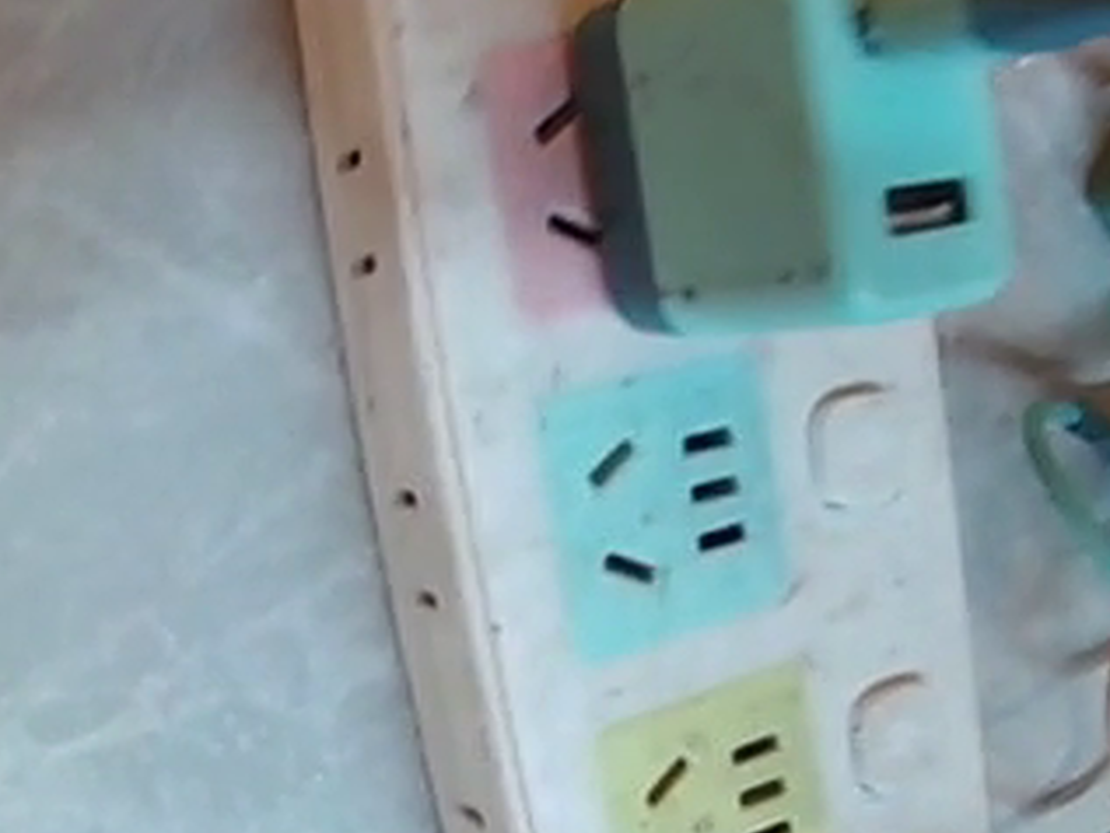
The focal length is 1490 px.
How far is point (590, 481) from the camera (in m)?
0.18
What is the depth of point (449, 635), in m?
0.18
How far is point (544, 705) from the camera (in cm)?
17.6
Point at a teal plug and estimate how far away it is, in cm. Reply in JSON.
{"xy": [793, 166], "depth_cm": 14.1}
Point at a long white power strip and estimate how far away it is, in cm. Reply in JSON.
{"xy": [677, 579], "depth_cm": 18.6}
